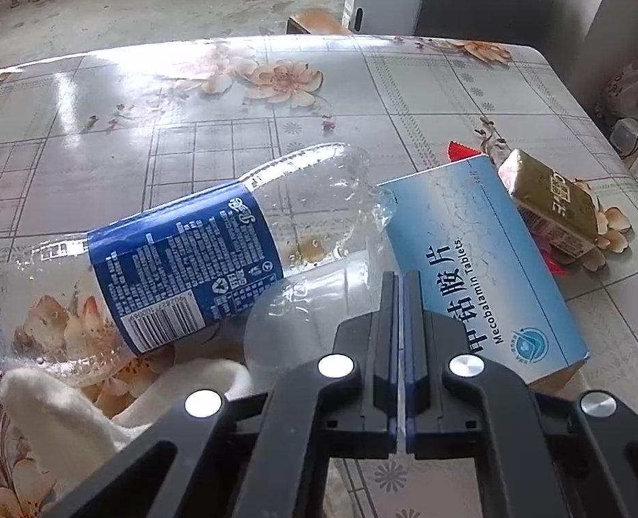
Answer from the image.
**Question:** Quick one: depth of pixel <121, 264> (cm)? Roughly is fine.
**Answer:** Approximately 16 centimeters.

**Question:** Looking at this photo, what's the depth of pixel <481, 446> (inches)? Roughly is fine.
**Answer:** Its depth is about 3 inches.

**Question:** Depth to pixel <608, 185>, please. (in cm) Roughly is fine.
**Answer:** 31 centimeters or so.

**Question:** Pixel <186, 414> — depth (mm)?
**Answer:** It's 75 millimeters away.

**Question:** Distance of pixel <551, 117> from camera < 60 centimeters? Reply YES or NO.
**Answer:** YES

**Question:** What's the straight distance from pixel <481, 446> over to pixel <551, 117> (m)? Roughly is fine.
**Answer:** Looks like 0.41 meters.

